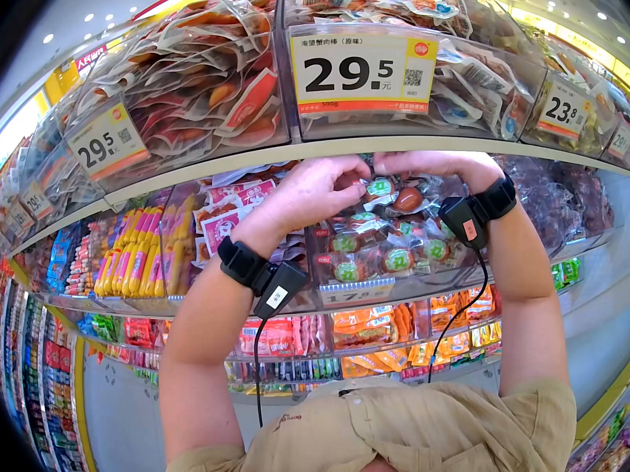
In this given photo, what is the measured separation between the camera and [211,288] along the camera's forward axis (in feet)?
0.760

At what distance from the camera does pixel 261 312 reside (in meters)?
0.252

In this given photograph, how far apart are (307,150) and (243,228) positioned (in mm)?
108

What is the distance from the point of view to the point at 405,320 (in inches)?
19.50

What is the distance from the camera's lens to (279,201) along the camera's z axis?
9.66 inches

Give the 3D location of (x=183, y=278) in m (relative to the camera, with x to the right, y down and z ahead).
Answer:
(-0.223, 0.069, 0.362)

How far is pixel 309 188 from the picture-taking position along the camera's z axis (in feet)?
0.800

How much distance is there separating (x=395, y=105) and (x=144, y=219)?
50.4 centimetres

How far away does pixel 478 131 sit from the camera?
16.2 cm

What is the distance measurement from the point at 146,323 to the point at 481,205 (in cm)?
81.8

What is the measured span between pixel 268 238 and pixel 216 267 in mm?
64

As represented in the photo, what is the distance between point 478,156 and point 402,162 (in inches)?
3.50

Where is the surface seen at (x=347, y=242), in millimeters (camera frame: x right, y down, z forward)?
(40, 8, 295)

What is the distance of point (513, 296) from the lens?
0.720 ft

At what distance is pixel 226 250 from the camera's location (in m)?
0.240

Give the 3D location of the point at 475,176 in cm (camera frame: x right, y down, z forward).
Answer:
(16.8, -6.5, 21.0)

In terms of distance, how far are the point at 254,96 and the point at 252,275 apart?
0.563ft

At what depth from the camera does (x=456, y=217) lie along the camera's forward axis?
229mm
